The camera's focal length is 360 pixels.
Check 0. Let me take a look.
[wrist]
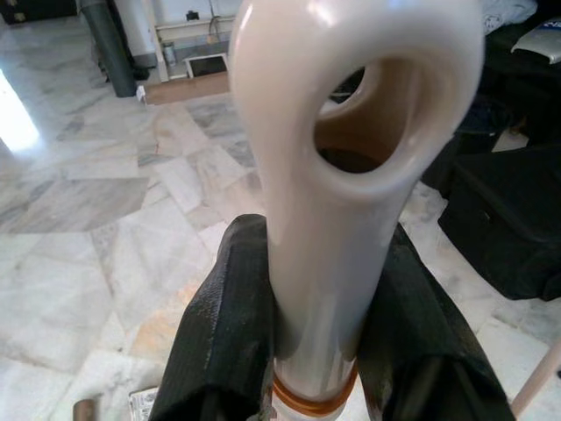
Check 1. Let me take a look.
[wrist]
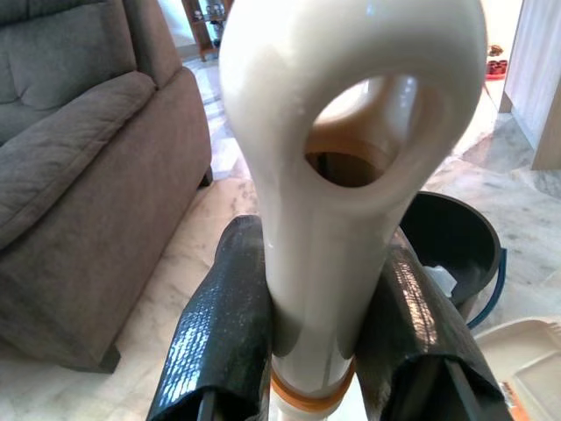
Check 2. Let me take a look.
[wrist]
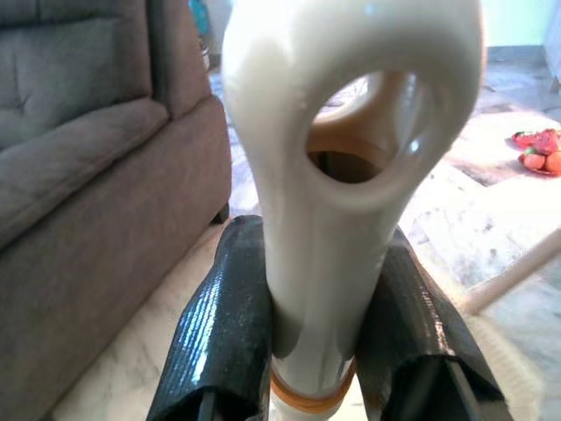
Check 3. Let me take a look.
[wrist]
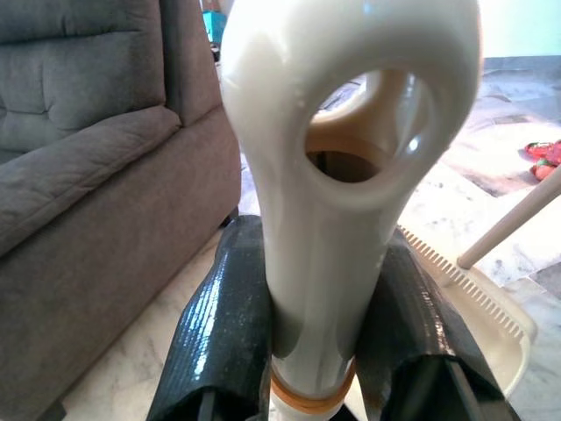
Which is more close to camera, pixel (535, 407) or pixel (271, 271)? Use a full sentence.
Out of pixel (535, 407) and pixel (271, 271), closest to the camera is pixel (271, 271).
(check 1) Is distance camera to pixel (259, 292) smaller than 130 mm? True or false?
true
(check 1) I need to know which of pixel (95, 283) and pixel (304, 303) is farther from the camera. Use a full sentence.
Out of pixel (95, 283) and pixel (304, 303), the one further from the camera is pixel (95, 283).
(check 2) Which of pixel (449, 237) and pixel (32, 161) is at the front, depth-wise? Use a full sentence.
Out of pixel (449, 237) and pixel (32, 161), closest to the camera is pixel (32, 161).
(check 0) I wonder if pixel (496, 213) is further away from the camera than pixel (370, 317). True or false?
true
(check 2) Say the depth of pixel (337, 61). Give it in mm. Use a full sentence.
From where the picture was taken, pixel (337, 61) is about 54 mm away.
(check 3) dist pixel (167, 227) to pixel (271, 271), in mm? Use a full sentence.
The real-world distance between pixel (167, 227) and pixel (271, 271) is approximately 973 mm.
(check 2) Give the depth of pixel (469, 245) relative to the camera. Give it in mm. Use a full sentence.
From where the picture was taken, pixel (469, 245) is about 1102 mm away.
